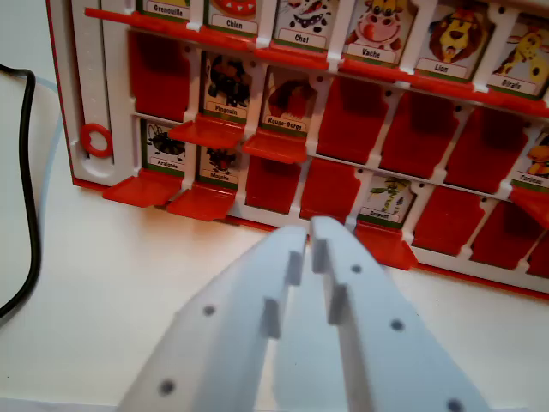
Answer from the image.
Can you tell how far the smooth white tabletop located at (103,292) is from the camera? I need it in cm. About 16.8 cm.
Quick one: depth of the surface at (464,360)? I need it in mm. About 162 mm.
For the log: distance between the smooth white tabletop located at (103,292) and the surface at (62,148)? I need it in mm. About 101 mm.
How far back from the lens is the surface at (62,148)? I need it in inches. About 7.7 in.
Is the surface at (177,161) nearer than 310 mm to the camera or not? Yes.
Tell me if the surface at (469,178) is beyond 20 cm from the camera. No.
